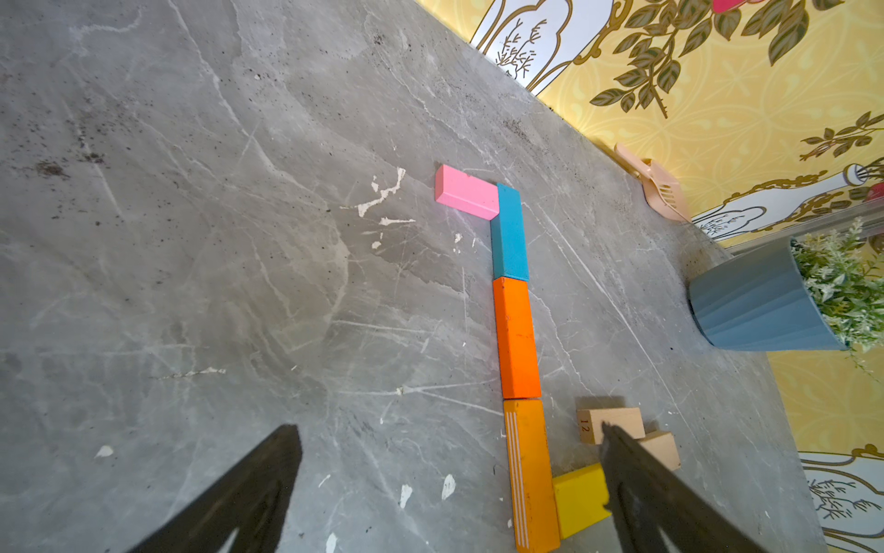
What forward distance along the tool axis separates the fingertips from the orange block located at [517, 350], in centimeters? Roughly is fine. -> around 13 cm
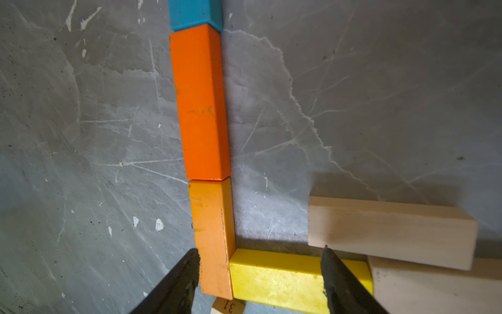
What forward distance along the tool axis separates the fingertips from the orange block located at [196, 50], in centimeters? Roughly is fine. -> around 6 cm
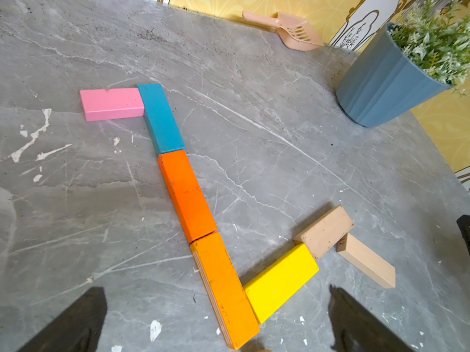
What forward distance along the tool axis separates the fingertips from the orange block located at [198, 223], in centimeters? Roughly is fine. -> around 11 cm
